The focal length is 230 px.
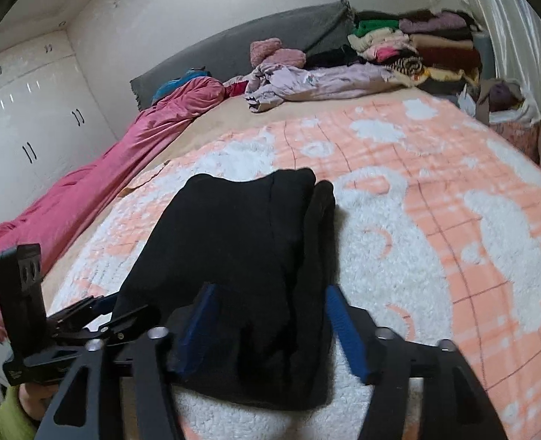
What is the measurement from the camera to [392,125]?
0.382m

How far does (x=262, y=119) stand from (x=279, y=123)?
0.444ft

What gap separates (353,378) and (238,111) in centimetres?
101.8

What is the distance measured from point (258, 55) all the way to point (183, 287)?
175.4 cm

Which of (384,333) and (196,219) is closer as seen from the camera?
(384,333)

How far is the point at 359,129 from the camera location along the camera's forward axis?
405mm

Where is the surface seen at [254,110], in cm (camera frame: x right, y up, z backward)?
(-6.0, 41.5, -79.6)

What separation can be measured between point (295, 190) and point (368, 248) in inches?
3.44

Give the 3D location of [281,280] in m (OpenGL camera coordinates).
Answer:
(0.007, -0.039, -0.145)

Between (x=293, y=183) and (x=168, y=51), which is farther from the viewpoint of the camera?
(x=168, y=51)

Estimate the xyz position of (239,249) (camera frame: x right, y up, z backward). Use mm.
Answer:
(-24, -23, -175)

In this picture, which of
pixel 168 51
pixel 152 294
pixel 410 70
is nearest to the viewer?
pixel 152 294

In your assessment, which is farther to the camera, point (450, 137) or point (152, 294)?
point (450, 137)

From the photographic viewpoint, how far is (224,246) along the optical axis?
0.596 ft

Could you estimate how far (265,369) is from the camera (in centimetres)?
10.4

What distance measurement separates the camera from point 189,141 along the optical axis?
2.673 feet

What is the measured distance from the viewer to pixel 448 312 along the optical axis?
0.120 m

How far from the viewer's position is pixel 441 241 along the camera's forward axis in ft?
0.544

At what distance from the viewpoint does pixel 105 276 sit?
0.311 m

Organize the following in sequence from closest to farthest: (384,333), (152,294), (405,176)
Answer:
(384,333) → (152,294) → (405,176)

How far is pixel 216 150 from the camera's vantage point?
1.787ft

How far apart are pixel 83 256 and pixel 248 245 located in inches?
19.08

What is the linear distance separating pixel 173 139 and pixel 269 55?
1.009 m
